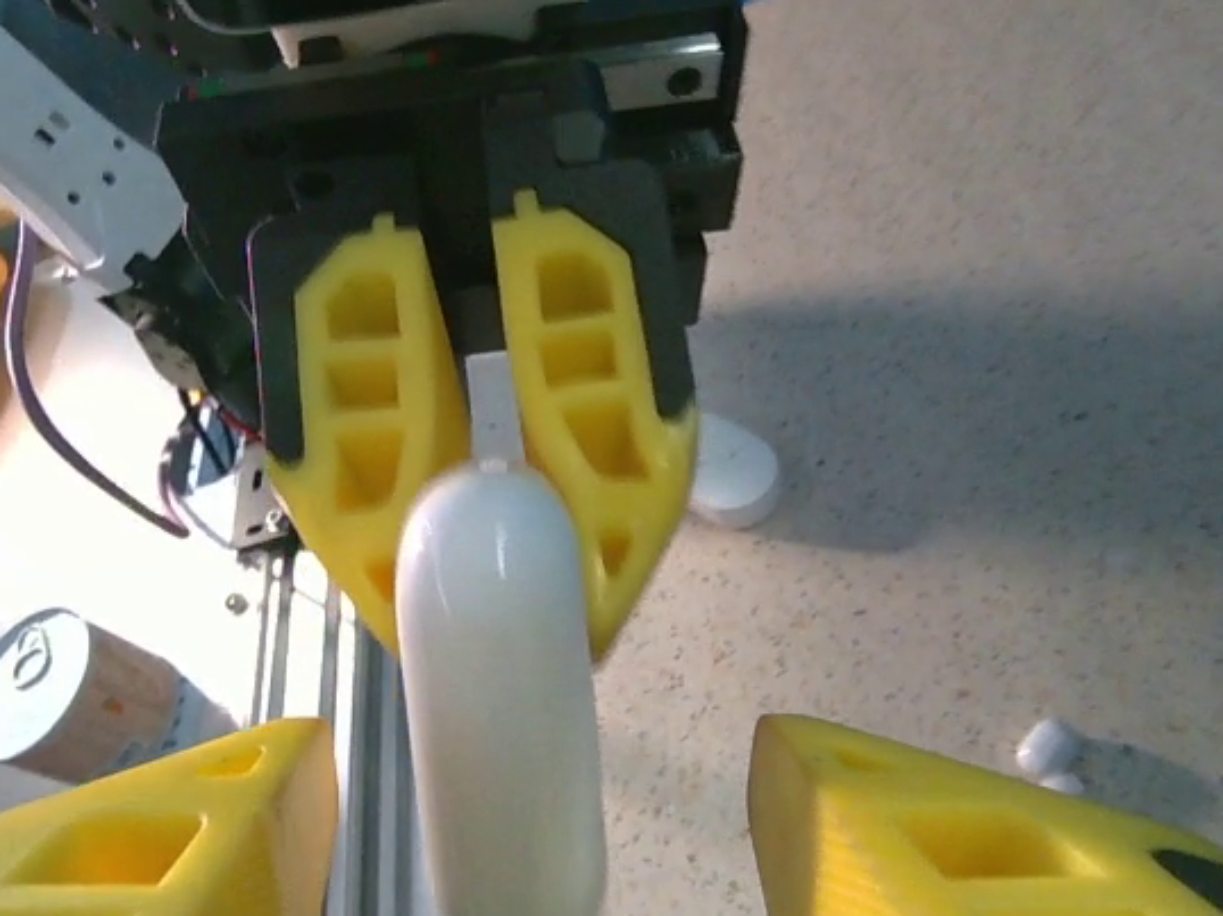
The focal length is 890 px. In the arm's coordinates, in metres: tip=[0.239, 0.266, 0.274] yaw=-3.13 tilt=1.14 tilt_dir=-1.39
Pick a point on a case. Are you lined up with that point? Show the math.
Case: pixel (498, 696)
Spot straight below the gripper: (551, 770)
Error right in the image ≈ -0.003 m
Error up in the image ≈ 0.006 m
Image right, in the arm's axes = (cos(yaw), sin(yaw)) = (cos(-3.13), sin(-3.13)) = (-1.000, -0.012)
Image up, in the arm's axes = (-sin(yaw), cos(yaw)) = (0.012, -1.000)
Move = error right × image right + error up × image up = -0.003 × (-1.000, -0.012) + 0.006 × (0.012, -1.000) = (0.003, -0.006) m
Goal = tip + move = (0.239, 0.266) + (0.003, -0.006) = (0.242, 0.260) m
Distance to move = √(0.003² + (-0.006)²) = 0.007 m
Lined up (within 0.02 m)? 0.007 < 0.02, so yes
